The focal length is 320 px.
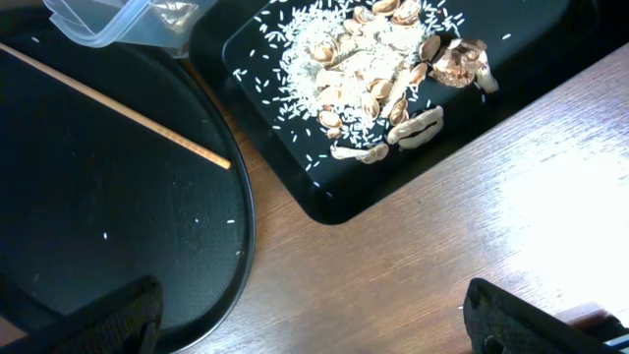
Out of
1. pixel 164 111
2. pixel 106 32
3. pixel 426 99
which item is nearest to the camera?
pixel 106 32

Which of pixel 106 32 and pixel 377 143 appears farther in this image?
pixel 377 143

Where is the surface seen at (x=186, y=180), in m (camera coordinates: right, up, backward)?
(-0.120, -0.004, -0.306)

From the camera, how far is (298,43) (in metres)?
0.259

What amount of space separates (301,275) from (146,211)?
16.9cm

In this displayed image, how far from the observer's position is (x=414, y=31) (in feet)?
0.802

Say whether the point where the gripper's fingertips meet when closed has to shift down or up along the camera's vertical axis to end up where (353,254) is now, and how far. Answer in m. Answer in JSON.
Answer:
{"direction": "down", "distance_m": 0.040}

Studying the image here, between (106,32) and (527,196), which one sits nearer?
(106,32)

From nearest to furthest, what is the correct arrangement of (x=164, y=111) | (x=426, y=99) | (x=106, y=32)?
(x=106, y=32)
(x=426, y=99)
(x=164, y=111)

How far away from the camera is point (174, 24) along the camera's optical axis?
9.63 inches

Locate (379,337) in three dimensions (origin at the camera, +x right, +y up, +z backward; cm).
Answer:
(7.1, -16.7, -32.8)

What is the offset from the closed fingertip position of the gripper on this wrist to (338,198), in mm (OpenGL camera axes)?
(24, 15, -194)

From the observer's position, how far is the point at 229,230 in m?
0.313

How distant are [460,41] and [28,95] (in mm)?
388

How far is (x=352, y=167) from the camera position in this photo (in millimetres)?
282

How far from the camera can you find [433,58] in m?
0.249

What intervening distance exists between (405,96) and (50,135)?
0.340m

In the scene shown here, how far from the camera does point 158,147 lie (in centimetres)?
30.1

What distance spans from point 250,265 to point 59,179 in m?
0.217

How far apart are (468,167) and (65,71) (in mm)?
375

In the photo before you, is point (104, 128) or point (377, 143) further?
point (104, 128)

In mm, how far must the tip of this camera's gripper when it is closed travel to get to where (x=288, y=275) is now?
238

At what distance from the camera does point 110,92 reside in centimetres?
29.3

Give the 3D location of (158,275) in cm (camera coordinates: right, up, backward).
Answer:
(-16.4, -10.6, -34.1)

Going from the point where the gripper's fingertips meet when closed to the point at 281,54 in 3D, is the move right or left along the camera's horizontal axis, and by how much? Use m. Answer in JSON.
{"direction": "left", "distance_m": 0.025}

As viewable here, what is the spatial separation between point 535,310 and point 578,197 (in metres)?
0.264

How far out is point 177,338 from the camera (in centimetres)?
35.6
